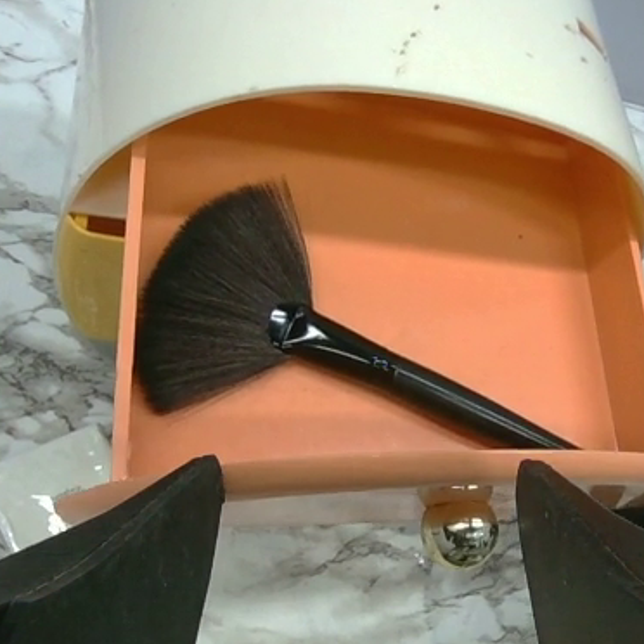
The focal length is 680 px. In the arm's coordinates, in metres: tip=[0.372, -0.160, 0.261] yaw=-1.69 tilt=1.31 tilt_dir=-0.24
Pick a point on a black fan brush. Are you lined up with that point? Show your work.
Black fan brush: pixel (225, 303)
Where the gripper would land if it went straight down: (337, 496)
Error right in the image ≈ -0.027 m
Error up in the image ≈ 0.067 m
Image right, in the arm's axes = (cos(yaw), sin(yaw)) = (cos(-1.69), sin(-1.69)) = (-0.119, -0.993)
Image up, in the arm's axes = (-sin(yaw), cos(yaw)) = (0.993, -0.119)
Move = error right × image right + error up × image up = -0.027 × (-0.119, -0.993) + 0.067 × (0.993, -0.119) = (0.070, 0.019) m
Goal = tip + move = (0.372, -0.160) + (0.070, 0.019) = (0.442, -0.141) m
Length of the move = √(0.070² + 0.019²) = 0.073 m
Lined up (within 0.02 m)? 0.073 ≥ 0.02, so no
